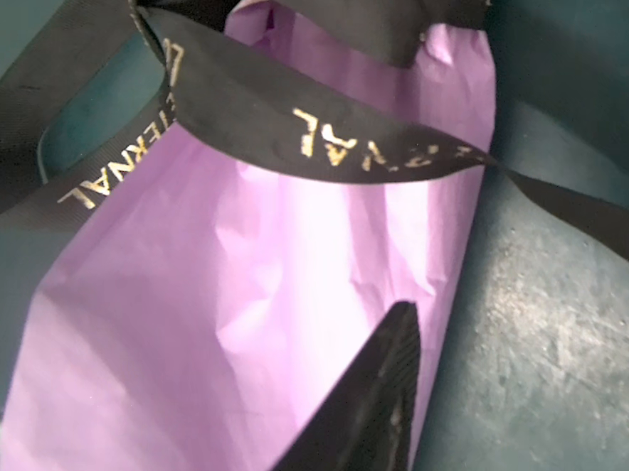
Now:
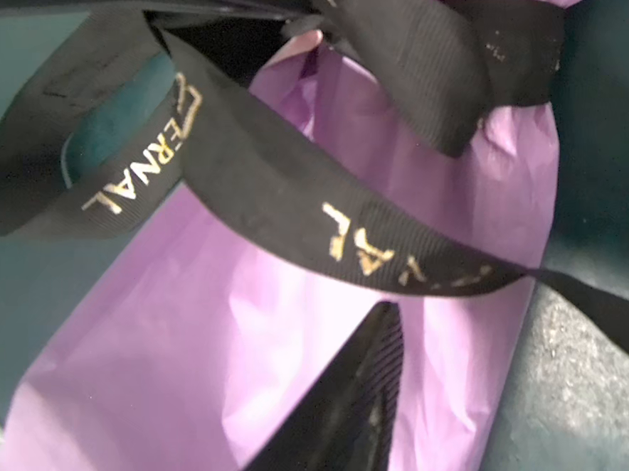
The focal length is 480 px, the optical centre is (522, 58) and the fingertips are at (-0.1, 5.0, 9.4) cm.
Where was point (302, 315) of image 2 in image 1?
[281, 235]
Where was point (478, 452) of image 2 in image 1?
[442, 318]
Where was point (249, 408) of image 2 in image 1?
[240, 320]
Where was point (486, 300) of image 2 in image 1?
[439, 184]
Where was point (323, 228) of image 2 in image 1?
[295, 131]
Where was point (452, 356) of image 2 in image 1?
[413, 235]
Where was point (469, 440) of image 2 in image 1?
[431, 302]
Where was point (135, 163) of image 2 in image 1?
[112, 162]
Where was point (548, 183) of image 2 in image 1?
[486, 98]
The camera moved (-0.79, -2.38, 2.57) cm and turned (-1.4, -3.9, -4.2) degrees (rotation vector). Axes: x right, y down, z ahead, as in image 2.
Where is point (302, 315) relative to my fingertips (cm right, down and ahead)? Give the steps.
Same point in image 1: (281, 235)
Lens distortion: small
With the camera's turn undone = (281, 235) rotated by (1.4, 3.9, 4.2) degrees = (311, 200)
Parallax in y = 200 - 315 = -115 px
Pixels from centre = 200 - 58 = 142 px
Depth = (focal length × move down - pixels from centre × move ahead) / parallax = (480 × (-2.38) - 142 × 2.57) / (-115) = (-1142.4 - 364.94) / (-115) = -1507.34 / (-115) = 13.1 cm
Right of the camera ≈ -6.0 cm
Down from the camera ≈ 6.7 cm
From the fingertips = (right, down, depth) - fingertips = (-6.0, 6.7, 13.1) - (-0.1, 5.0, 9.4) = (-5.9, 1.7, 3.7) cm
Is that point where the fingertips would close? no
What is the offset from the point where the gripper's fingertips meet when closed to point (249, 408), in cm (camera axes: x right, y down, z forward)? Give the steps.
Same point in image 1: (240, 320)
Lens distortion: small
With the camera's turn undone = (240, 320) rotated by (1.4, 3.9, 4.2) degrees = (269, 277)
Parallax in y = 277 - 408 = -131 px
Pixels from centre = 277 - 58 = 219 px
Depth = (focal length × move down - pixels from centre × move ahead) / parallax = (480 × (-2.38) - 219 × 2.57) / (-131) = (-1142.4 - 562.83) / (-131) = -1705.23 / (-131) = 13.0 cm
Right of the camera ≈ -7.5 cm
Down from the camera ≈ 9.0 cm
From the fingertips = (right, down, depth) - fingertips = (-7.5, 9.0, 13.0) - (-0.1, 5.0, 9.4) = (-7.4, 4.0, 3.6) cm
Is that point where the fingertips would close? no
